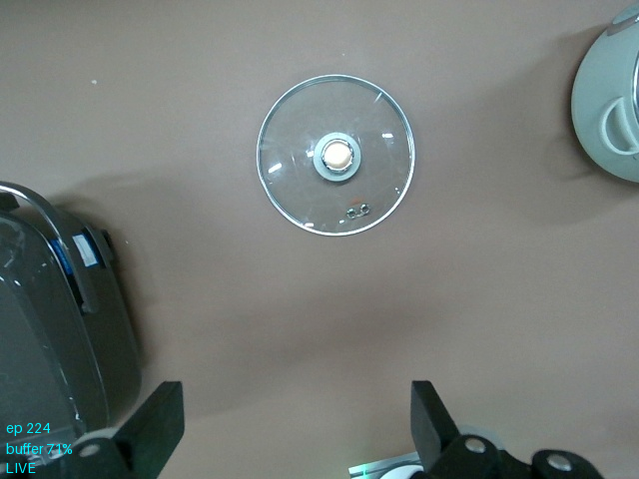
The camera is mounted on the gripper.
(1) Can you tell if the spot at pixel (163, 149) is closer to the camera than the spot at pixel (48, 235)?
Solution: no
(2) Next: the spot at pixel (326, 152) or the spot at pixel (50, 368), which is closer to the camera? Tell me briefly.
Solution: The spot at pixel (50, 368) is nearer.
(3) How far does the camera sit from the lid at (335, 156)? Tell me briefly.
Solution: 53.8 centimetres, roughly.
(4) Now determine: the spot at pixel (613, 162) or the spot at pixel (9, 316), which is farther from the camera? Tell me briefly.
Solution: The more distant is the spot at pixel (613, 162).
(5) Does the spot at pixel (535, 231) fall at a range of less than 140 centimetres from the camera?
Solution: yes
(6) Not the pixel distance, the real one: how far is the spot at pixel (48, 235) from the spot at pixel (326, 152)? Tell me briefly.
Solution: Around 36.8 centimetres.
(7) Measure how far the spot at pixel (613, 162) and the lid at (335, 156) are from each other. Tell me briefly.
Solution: It comes to 38.0 centimetres.
